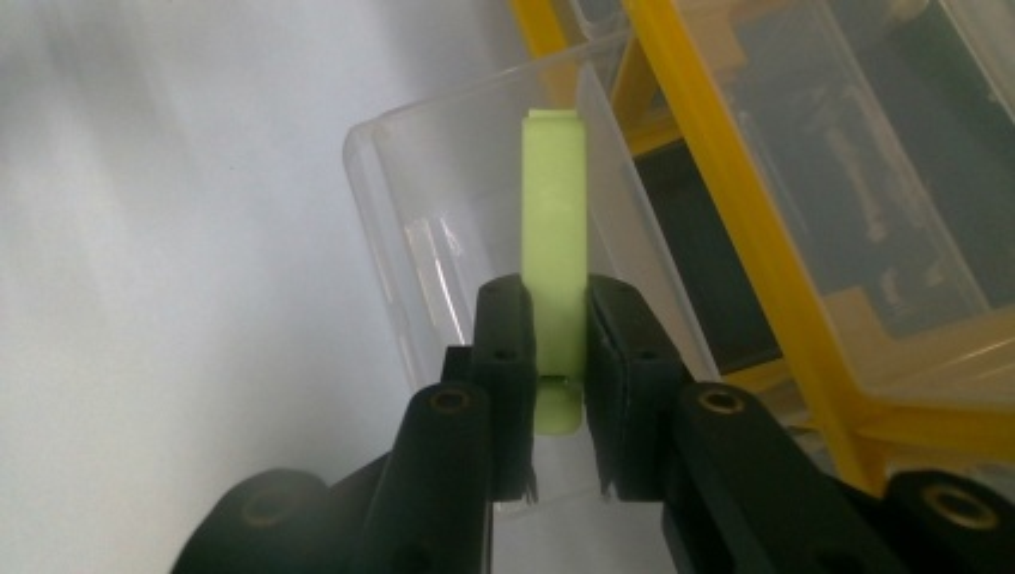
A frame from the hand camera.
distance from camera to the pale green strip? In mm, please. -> 86mm
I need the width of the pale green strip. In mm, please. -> 11mm
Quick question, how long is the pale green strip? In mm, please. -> 56mm
